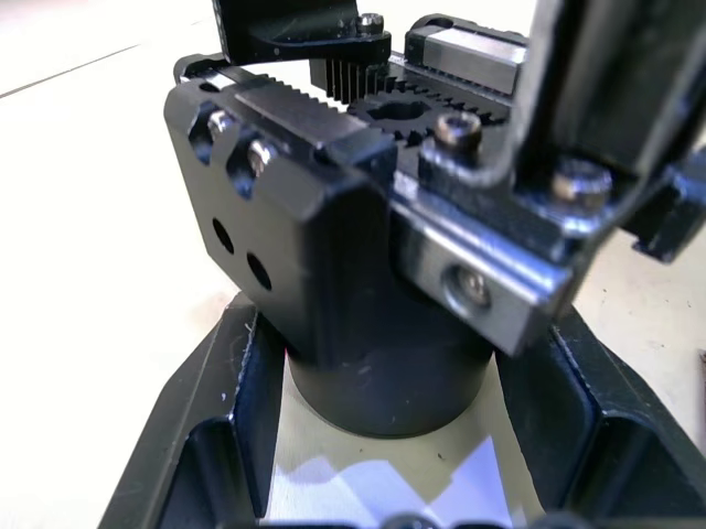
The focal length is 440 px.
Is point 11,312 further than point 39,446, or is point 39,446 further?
point 11,312

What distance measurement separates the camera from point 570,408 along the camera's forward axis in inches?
2.41

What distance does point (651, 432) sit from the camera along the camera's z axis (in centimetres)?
5.4

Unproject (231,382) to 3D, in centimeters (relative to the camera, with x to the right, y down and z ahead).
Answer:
(-1.7, 1.7, 6.0)

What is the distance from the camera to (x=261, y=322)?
0.233 ft

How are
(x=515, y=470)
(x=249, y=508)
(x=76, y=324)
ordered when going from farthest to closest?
(x=76, y=324) > (x=515, y=470) > (x=249, y=508)

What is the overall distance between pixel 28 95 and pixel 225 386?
0.23 meters

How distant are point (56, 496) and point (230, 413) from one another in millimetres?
53

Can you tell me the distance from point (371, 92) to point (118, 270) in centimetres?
9.1

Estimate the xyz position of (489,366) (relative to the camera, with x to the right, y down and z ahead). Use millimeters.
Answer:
(31, 24, 98)

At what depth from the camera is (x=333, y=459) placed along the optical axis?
0.286 ft

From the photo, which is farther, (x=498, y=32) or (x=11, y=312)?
(x=11, y=312)

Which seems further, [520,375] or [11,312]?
[11,312]

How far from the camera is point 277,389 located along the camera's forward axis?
0.08 metres

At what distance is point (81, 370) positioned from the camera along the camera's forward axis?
10.0cm

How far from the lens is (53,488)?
0.268 feet

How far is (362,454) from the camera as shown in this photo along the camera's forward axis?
0.287 ft

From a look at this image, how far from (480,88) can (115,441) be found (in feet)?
0.32

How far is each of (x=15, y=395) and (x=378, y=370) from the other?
0.283 ft

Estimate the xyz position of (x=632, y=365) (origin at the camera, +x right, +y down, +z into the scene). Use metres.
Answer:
(0.067, 0.025, 0.100)

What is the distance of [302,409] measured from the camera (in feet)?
0.31

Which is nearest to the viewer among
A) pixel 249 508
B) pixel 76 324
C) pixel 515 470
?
pixel 249 508
